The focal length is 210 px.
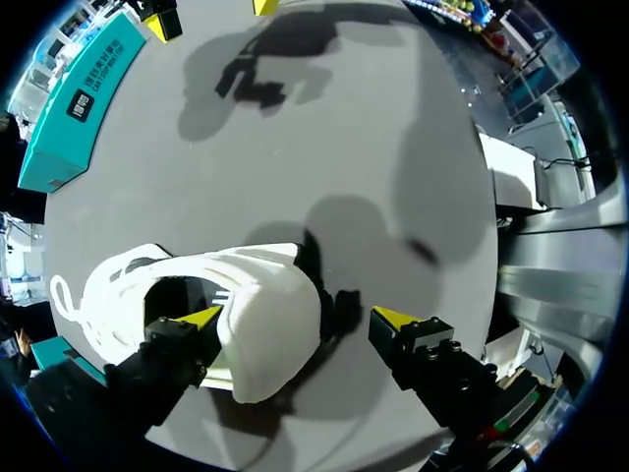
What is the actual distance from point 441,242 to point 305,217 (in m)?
0.135

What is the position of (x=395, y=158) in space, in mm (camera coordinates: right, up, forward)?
(85, 74, 179)

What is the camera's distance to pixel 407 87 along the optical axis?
18.2cm

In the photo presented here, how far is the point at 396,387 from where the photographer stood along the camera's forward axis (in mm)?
167

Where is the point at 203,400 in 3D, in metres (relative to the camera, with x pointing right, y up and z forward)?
(-0.130, -0.206, 0.173)

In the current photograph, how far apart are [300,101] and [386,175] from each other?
0.116 metres

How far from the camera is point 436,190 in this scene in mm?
176

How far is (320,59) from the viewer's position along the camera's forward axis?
7.33 inches

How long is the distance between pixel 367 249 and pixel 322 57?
0.234m

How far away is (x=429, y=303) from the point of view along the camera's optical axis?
6.74 inches

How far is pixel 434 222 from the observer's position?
17.5cm

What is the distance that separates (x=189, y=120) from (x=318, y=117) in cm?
15.2

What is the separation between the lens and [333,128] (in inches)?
7.17

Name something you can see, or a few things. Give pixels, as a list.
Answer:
- shoe (270, 339)

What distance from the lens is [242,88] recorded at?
188mm
